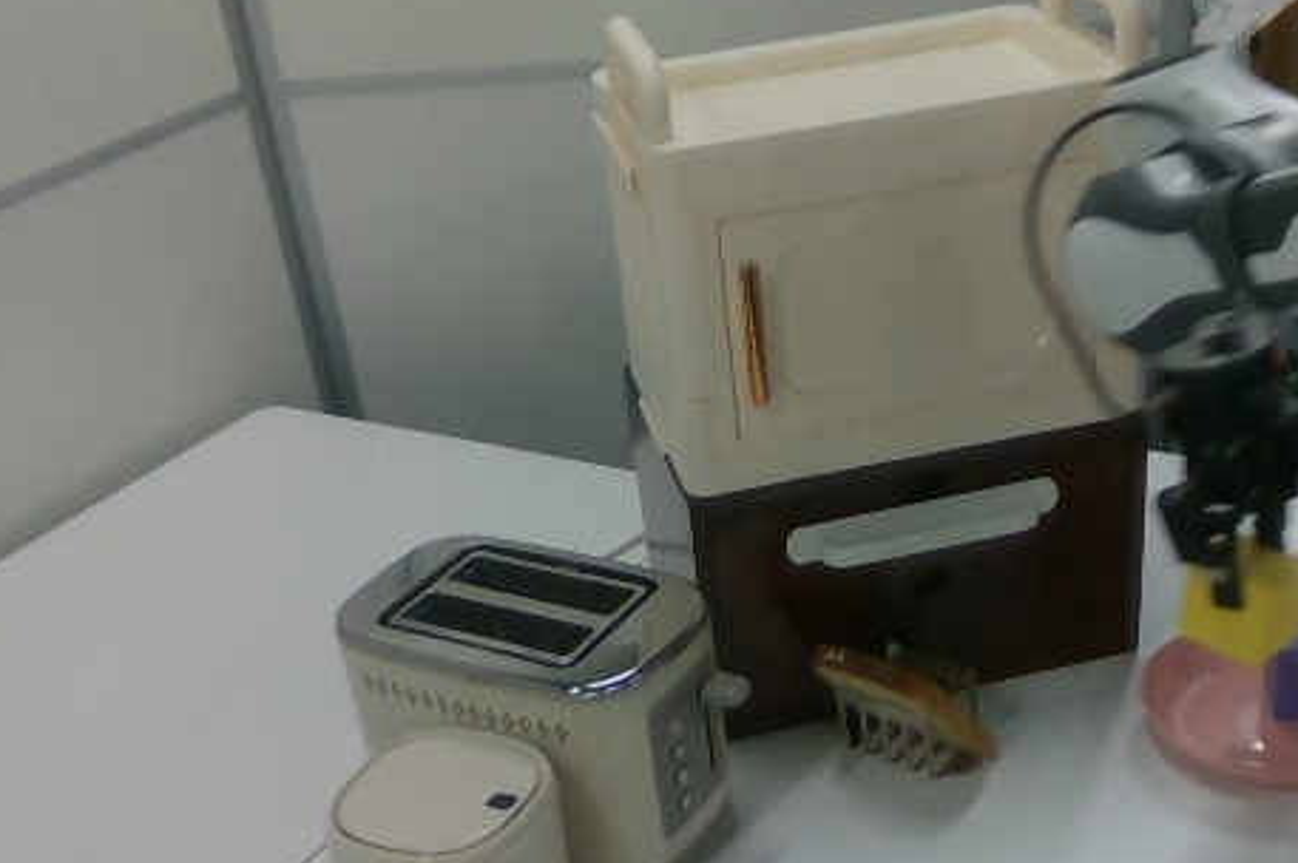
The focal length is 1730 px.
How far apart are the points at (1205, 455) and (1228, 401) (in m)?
0.039
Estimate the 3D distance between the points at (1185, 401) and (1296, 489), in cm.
13.5
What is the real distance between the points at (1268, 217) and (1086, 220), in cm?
13.0
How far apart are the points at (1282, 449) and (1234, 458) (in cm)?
6.9
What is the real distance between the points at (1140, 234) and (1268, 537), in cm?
34.4
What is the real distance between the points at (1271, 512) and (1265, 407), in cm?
10.6
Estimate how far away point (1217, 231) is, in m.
0.856
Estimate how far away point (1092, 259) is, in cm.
93.3
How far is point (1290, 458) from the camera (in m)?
1.161
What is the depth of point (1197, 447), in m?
1.099
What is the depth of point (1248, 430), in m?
1.085
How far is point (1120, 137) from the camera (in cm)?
101.9
